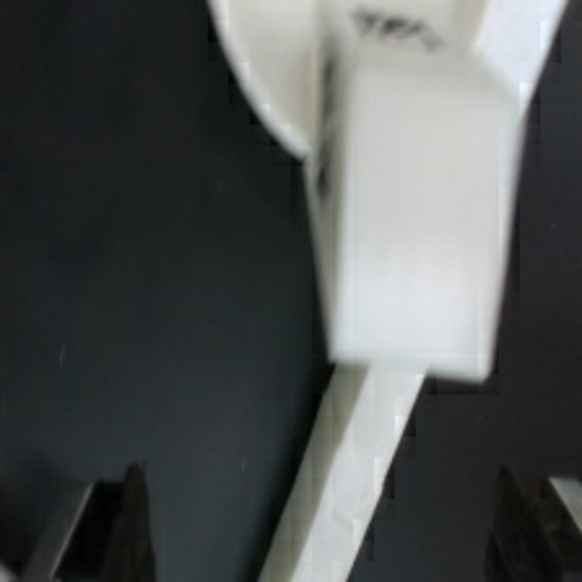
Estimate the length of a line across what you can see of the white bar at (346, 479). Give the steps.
Physical size ~ 3.7 cm
Endpoints: (302, 463), (380, 492)
Size in the image = sqrt((380 - 302)**2 + (492 - 463)**2) = 83 px
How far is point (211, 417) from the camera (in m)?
0.186
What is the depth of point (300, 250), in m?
0.176
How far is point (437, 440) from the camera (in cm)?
19.9
